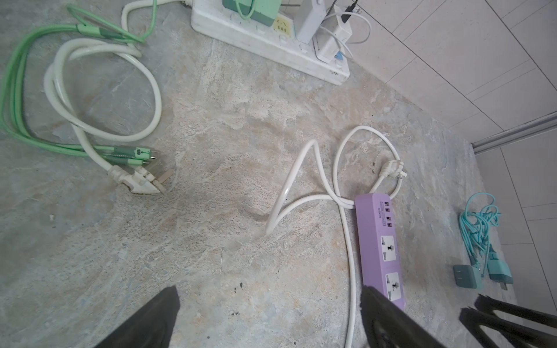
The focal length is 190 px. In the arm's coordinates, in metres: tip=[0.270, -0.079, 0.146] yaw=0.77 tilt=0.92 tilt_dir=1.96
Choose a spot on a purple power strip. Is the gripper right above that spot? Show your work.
Purple power strip: at (381, 273)
Where the gripper would land: (210, 280)
Error right in the picture ≈ 0.231 m
Error up in the picture ≈ 0.002 m
Picture right, in the arm's axes = (cos(yaw), sin(yaw)) = (cos(0.77), sin(0.77)) = (0.718, 0.696)
Picture up, in the arm's axes = (-sin(yaw), cos(yaw)) = (-0.696, 0.718)
Move = error right × picture right + error up × picture up = 0.231 × (0.718, 0.696) + 0.002 × (-0.696, 0.718) = (0.164, 0.162) m
Target = tip + move = (0.270, -0.079) + (0.164, 0.162) = (0.434, 0.083) m
Distance to move = √(0.164² + 0.162²) = 0.231 m
Lined up (within 0.02 m)? 0.231 ≥ 0.02, so no
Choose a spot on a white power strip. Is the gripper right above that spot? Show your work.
White power strip: at (217, 22)
Where the gripper would land: (210, 280)
Error right in the picture ≈ -0.030 m, after correcting for the viewing angle (in raw pixels, the point is right of the landing spot)
Error up in the picture ≈ 0.324 m
Picture right, in the arm's axes = (cos(yaw), sin(yaw)) = (cos(0.77), sin(0.77)) = (0.718, 0.696)
Picture up, in the arm's axes = (-sin(yaw), cos(yaw)) = (-0.696, 0.718)
Move = error right × picture right + error up × picture up = -0.030 × (0.718, 0.696) + 0.324 × (-0.696, 0.718) = (-0.247, 0.212) m
Target = tip + move = (0.270, -0.079) + (-0.247, 0.212) = (0.023, 0.133) m
Distance to move = √((-0.247)² + 0.212²) = 0.326 m
Lined up (within 0.02 m)? 0.326 ≥ 0.02, so no
